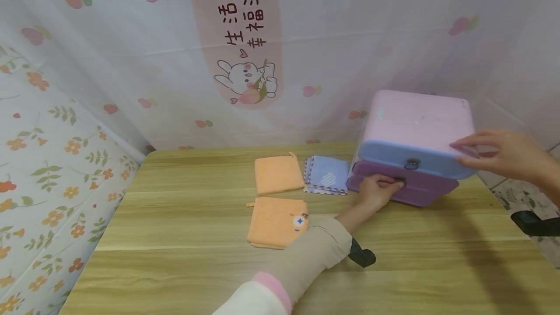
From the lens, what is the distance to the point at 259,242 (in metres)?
0.472

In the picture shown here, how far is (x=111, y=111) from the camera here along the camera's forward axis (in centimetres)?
58.6

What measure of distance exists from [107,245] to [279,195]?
1.422 ft

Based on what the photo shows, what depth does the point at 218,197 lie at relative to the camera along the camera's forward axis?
1.894 ft

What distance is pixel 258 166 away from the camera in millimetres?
608

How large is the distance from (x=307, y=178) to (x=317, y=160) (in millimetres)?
70

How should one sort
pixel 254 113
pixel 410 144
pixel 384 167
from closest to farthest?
pixel 410 144
pixel 384 167
pixel 254 113

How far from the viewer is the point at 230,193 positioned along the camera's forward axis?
1.922ft

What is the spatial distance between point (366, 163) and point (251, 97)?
0.338 metres

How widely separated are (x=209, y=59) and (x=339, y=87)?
0.324 metres

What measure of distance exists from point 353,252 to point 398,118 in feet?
1.014

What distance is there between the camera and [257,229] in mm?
489

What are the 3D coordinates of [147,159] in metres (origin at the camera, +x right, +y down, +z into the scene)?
(-0.432, 0.004, 0.683)

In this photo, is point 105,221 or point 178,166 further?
point 178,166

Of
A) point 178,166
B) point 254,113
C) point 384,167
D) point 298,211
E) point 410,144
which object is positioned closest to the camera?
point 410,144

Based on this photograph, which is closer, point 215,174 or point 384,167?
point 384,167

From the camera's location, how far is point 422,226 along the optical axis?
0.496 metres

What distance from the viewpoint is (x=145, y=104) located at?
54.4cm

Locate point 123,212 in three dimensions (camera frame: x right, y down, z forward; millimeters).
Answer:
(-410, 163, 550)

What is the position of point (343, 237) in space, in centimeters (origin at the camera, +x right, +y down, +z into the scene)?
(10.7, 14.1, 32.9)

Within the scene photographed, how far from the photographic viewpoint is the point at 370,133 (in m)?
0.417

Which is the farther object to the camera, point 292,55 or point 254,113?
point 254,113

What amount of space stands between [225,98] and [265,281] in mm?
461
